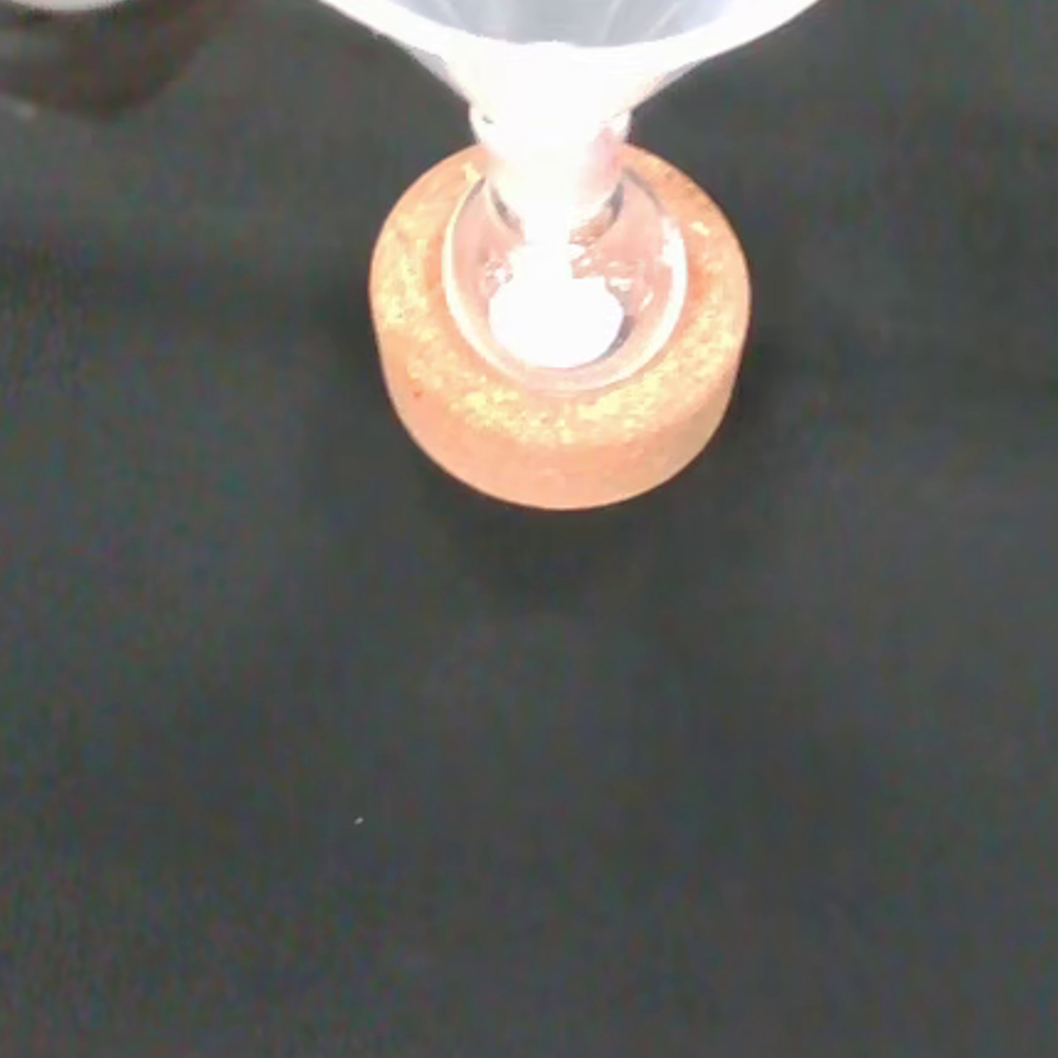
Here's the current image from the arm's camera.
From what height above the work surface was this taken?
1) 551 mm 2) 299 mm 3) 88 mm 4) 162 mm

2

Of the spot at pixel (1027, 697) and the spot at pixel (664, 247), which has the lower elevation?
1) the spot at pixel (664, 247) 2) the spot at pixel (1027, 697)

2

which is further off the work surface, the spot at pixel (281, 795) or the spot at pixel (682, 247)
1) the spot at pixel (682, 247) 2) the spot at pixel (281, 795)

1

